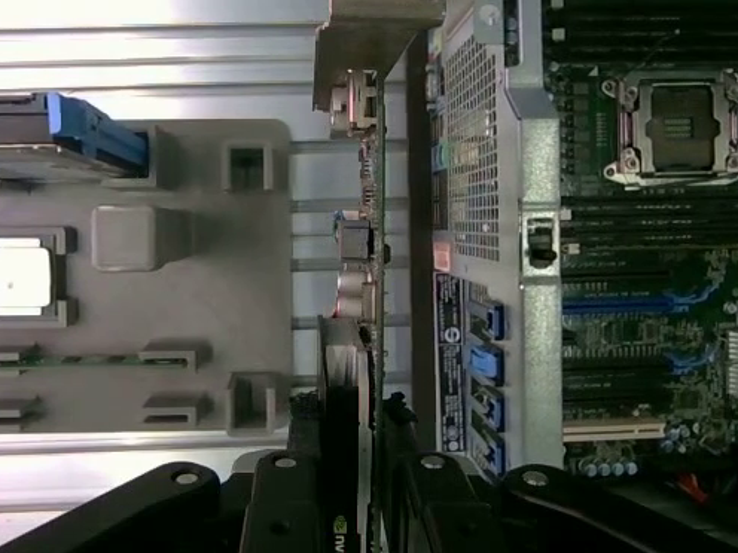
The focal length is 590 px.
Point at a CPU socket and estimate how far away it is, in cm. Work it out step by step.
Pixel: (677, 116)
Edges: (676, 71), (678, 184)
Span in the image = sqrt((678 - 676)**2 + (184 - 71)**2) = 113 px
Actual span ~ 7.5 cm
Depth = focal length * actual span / span in the image = 590 * 7.5 / 113 = 39.2 cm
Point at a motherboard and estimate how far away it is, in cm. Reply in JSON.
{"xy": [674, 86], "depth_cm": 38.2}
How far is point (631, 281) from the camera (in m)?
0.386
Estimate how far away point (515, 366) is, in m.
0.243
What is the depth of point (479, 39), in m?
0.247
